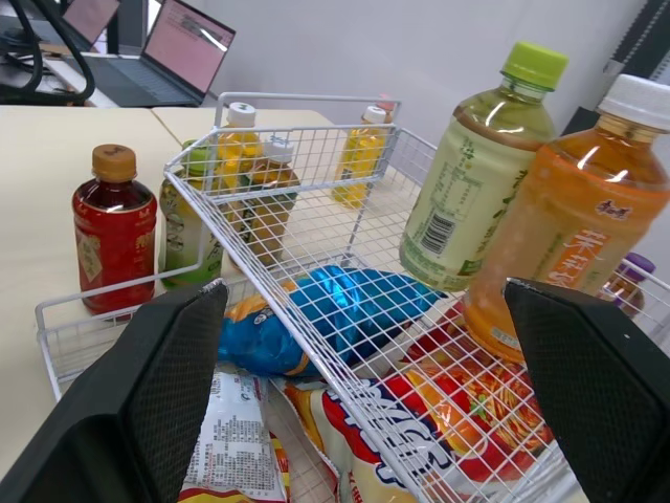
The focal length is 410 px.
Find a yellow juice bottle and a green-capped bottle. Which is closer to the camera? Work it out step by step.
Yellow juice bottle: at (363, 147), depth ≈ 60.1 cm
Green-capped bottle: at (494, 135), depth ≈ 23.7 cm
Compare the depths: 23.7 < 60.1
Answer: green-capped bottle
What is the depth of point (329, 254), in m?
0.528
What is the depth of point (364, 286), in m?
0.332
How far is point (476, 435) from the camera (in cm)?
25.5
